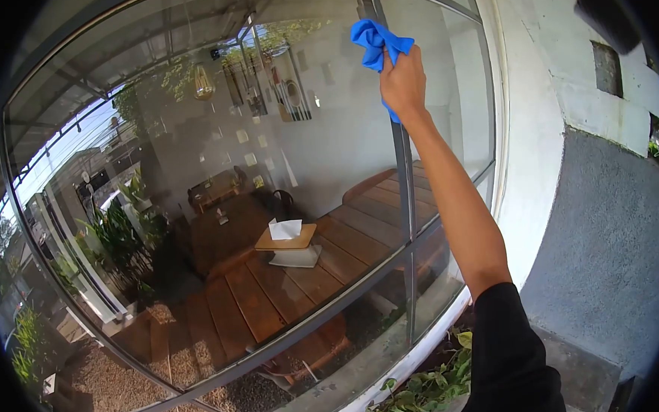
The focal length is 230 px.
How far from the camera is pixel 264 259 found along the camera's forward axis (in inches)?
32.06

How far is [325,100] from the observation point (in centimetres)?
187.1

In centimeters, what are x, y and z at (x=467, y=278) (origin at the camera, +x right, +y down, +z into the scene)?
(18.9, 9.8, 26.4)

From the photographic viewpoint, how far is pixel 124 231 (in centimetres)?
246.0

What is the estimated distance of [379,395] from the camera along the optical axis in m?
0.799

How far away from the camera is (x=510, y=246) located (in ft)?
3.330

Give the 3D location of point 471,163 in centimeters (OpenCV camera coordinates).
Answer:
(60.0, -18.2, 83.5)

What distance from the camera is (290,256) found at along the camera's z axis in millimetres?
741

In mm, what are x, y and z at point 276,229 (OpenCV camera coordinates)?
(-172, 77, 735)

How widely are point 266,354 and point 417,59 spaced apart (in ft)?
1.848

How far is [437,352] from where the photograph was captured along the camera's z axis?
1082 mm

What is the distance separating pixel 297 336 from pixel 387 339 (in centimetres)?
66.6

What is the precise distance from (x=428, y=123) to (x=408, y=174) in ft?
0.509

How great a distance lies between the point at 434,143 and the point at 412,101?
0.069 meters

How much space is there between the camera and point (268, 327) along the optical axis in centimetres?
56.4

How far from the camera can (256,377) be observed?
1.499 meters
